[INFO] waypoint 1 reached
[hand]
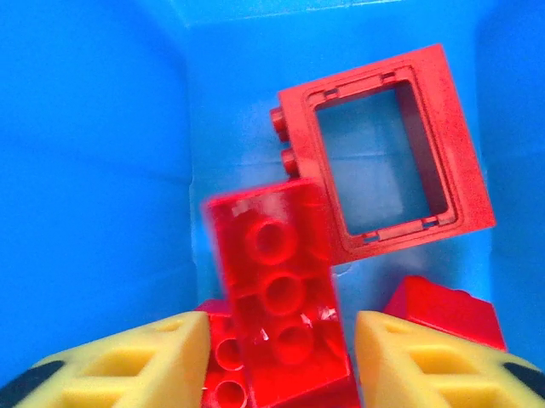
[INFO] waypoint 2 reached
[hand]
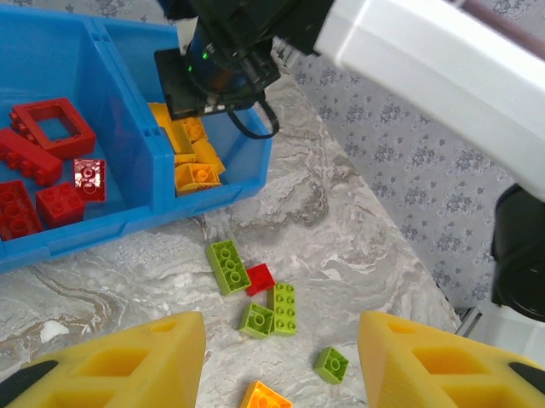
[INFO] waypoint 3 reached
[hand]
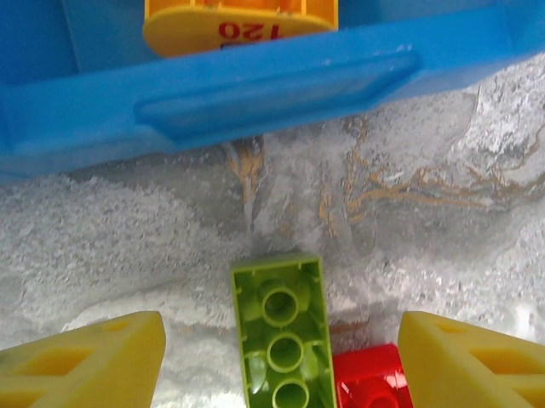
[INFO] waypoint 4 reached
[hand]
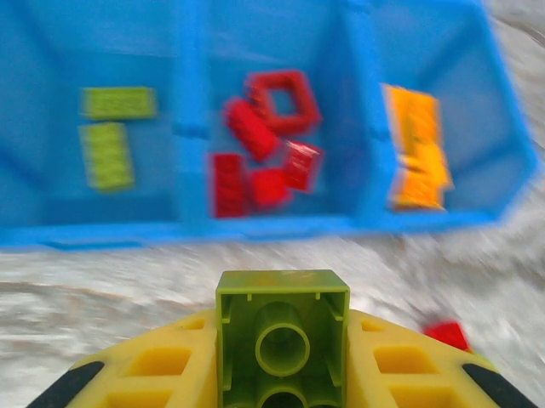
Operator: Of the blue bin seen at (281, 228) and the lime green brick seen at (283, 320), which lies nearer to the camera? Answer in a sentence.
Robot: In the depth comparison of the blue bin seen at (281, 228) and the lime green brick seen at (283, 320), the closer one is the lime green brick.
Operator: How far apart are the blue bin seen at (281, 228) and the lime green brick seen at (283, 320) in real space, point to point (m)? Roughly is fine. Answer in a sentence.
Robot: The distance from the blue bin seen at (281, 228) to the lime green brick seen at (283, 320) is 0.21 metres.
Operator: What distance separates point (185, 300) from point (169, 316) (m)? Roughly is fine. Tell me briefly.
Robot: From point (185, 300) to point (169, 316) it is 0.02 metres.
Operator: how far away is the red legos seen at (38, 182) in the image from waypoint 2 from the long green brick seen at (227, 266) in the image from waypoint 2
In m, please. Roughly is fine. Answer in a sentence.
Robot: The direct distance between the long green brick seen at (227, 266) in the image from waypoint 2 and the red legos seen at (38, 182) in the image from waypoint 2 works out to 0.23 metres.
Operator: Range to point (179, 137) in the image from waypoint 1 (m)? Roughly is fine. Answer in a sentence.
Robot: The distance between the lens and point (179, 137) in the image from waypoint 1 is 0.14 metres.
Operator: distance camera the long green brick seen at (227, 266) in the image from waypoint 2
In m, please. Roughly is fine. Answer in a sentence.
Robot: Along the camera's viewing axis, the long green brick seen at (227, 266) in the image from waypoint 2 is 0.42 metres out.
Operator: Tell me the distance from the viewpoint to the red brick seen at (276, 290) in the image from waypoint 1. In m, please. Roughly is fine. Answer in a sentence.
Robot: Looking through the camera, the red brick seen at (276, 290) in the image from waypoint 1 is about 0.10 metres away.
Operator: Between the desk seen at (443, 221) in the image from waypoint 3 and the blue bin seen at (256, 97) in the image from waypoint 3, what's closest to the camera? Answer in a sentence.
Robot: Weighing the desk seen at (443, 221) in the image from waypoint 3 against the blue bin seen at (256, 97) in the image from waypoint 3 for camera distance, the nearer is the blue bin.
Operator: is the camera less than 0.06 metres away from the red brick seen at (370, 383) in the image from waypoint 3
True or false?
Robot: false
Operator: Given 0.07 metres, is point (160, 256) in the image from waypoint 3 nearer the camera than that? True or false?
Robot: false
